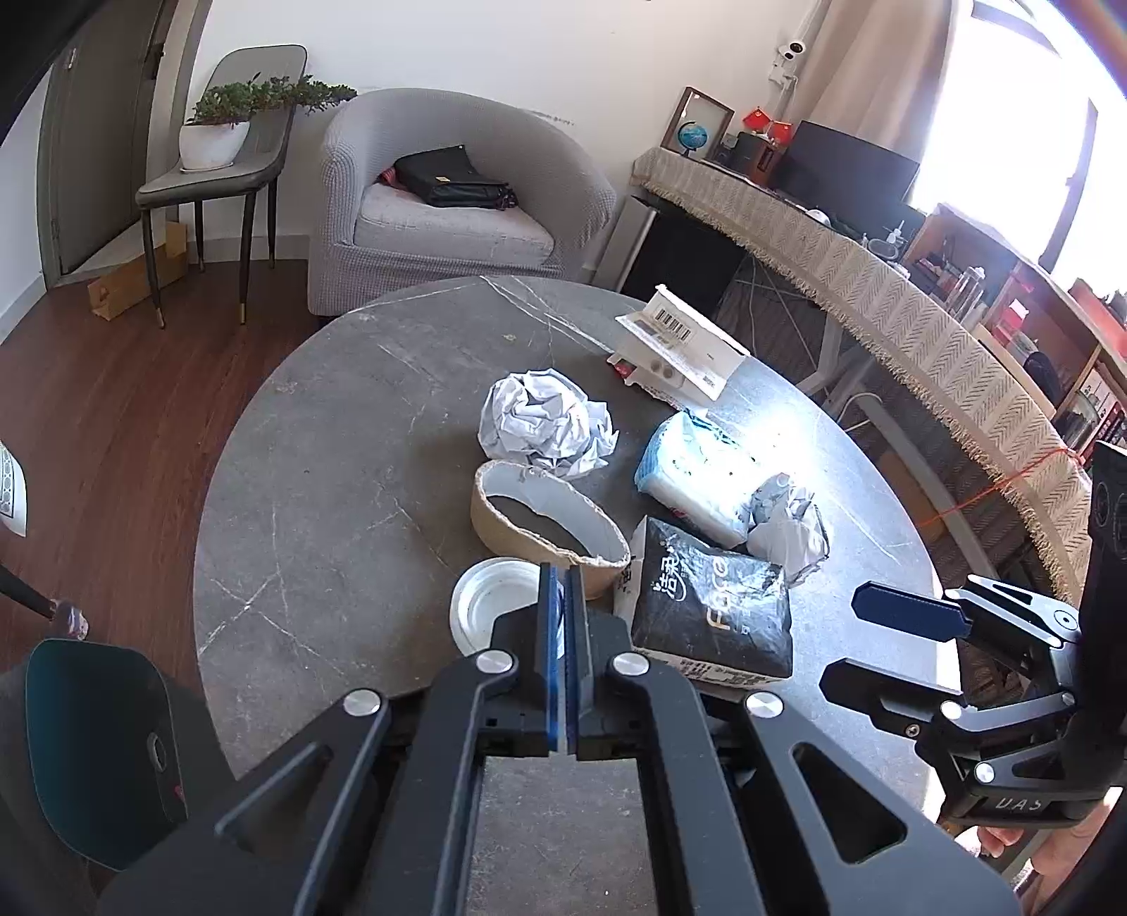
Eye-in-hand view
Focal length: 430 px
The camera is 13 cm above the table.
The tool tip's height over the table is 2 cm.
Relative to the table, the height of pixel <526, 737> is 6 cm.
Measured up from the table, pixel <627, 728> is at 6 cm.
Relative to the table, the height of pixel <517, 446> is 2 cm.
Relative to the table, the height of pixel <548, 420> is 3 cm.
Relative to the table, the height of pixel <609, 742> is 6 cm.
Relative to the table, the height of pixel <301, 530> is 0 cm.
